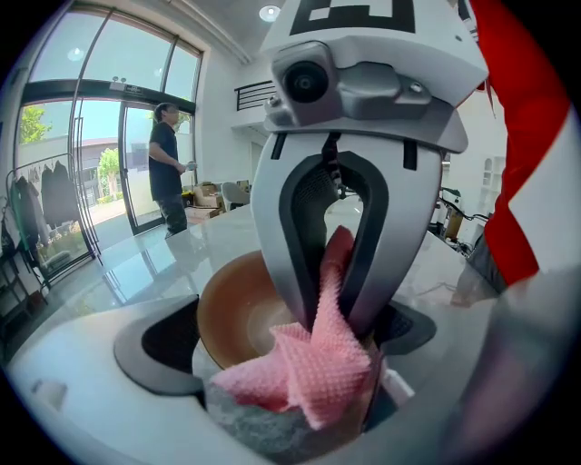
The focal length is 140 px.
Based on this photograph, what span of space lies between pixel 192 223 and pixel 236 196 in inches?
75.20

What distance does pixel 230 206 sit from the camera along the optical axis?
4.167 feet

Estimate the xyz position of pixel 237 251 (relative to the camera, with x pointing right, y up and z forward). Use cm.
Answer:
(-9.8, -4.2, 26.2)

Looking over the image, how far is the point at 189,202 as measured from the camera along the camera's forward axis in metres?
2.75

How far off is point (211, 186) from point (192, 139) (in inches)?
55.23

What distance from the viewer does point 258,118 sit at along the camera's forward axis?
3.31 m

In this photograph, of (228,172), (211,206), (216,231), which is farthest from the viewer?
(228,172)

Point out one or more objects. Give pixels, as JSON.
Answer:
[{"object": "bowl", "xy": [234, 309]}, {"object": "person", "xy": [168, 163]}, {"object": "pink cloth", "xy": [317, 372]}]

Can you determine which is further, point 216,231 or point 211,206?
point 211,206

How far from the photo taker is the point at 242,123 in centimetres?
343.5

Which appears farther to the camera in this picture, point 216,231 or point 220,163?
point 220,163

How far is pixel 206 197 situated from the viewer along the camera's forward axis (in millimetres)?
2796

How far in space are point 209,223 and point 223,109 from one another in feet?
15.08

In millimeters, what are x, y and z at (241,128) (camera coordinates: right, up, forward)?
(-1553, 3530, 3988)

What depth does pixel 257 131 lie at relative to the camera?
4.80 metres

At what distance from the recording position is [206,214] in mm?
2472

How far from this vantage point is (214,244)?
11.13 inches

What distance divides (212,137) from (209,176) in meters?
1.08
